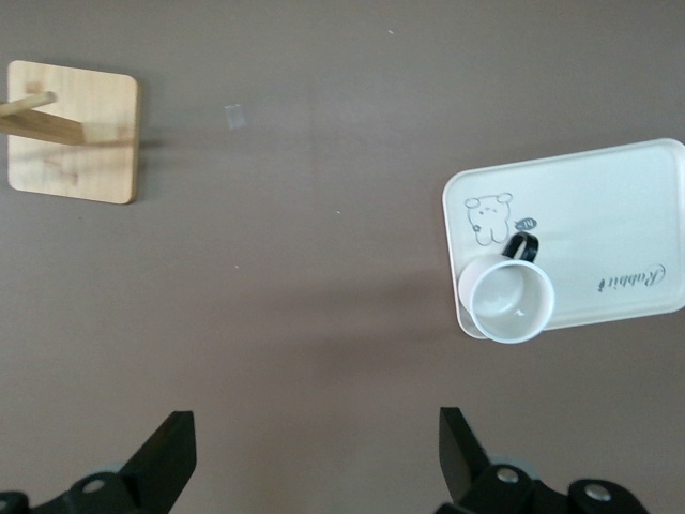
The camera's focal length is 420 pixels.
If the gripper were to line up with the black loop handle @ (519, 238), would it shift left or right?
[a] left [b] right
b
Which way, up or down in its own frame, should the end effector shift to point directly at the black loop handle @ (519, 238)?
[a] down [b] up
b
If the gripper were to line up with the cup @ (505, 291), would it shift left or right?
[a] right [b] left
a
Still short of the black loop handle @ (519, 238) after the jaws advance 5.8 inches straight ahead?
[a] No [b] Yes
b
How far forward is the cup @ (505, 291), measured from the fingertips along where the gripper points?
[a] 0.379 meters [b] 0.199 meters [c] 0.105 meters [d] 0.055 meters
a
